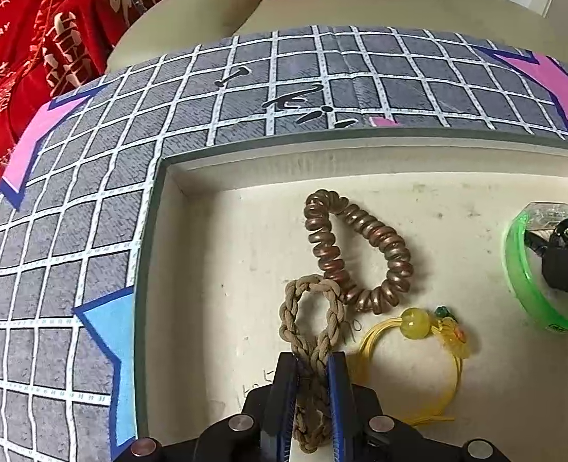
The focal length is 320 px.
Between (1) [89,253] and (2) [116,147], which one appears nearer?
(1) [89,253]

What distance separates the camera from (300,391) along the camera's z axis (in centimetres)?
10.8

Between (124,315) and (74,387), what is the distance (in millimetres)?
54

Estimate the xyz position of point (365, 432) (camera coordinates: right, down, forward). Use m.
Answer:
(0.019, 0.049, 0.064)

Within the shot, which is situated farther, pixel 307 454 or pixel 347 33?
pixel 347 33

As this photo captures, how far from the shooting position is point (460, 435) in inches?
3.89

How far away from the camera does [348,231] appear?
152mm

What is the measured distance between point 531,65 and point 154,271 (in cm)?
40.2

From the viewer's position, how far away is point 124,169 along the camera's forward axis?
7.95 inches

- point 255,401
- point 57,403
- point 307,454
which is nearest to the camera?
point 255,401

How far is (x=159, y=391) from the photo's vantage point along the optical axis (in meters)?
0.11

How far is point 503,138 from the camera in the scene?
14.2 cm

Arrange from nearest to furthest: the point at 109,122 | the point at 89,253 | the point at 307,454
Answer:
1. the point at 307,454
2. the point at 89,253
3. the point at 109,122

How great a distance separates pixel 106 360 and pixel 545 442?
0.751 ft

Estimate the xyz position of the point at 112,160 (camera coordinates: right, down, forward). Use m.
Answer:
(-0.128, -0.056, 0.209)

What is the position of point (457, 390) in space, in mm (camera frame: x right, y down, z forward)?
(75, 67, 109)

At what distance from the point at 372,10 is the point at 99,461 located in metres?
0.74

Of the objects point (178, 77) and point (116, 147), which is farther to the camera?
point (178, 77)

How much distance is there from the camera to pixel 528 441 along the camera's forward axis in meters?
0.09

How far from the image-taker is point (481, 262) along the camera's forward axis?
137mm

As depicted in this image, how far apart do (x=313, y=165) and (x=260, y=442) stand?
0.13 metres

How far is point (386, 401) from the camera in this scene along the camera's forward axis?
11.1 cm

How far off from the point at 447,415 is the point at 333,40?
0.979ft
